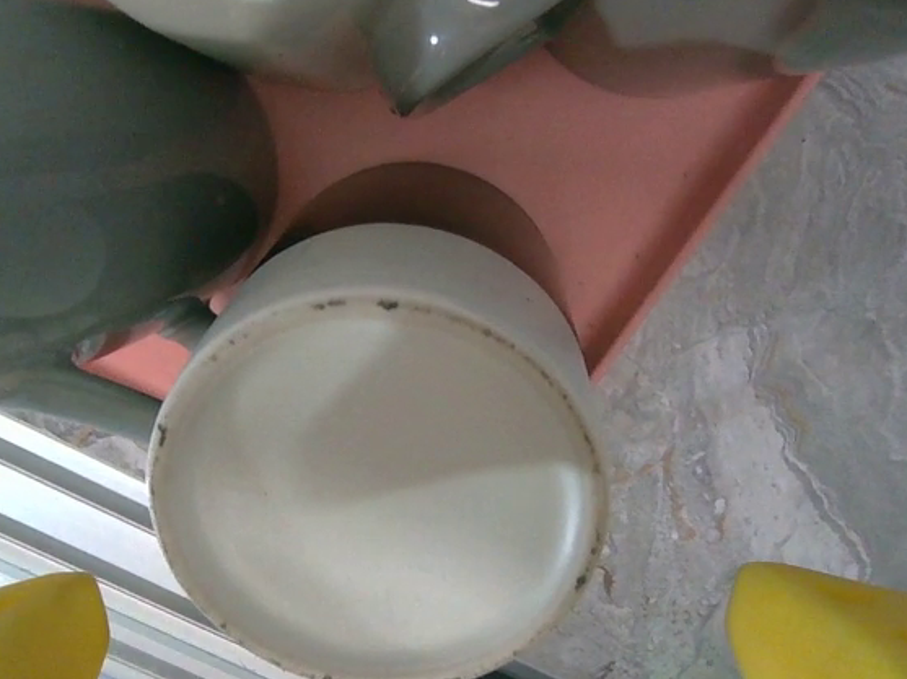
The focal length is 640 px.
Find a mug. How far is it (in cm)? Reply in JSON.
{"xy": [80, 165], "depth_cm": 9.9}
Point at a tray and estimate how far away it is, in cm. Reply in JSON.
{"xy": [624, 181], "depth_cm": 17.0}
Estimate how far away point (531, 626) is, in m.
0.099
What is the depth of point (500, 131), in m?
0.168
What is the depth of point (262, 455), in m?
0.094
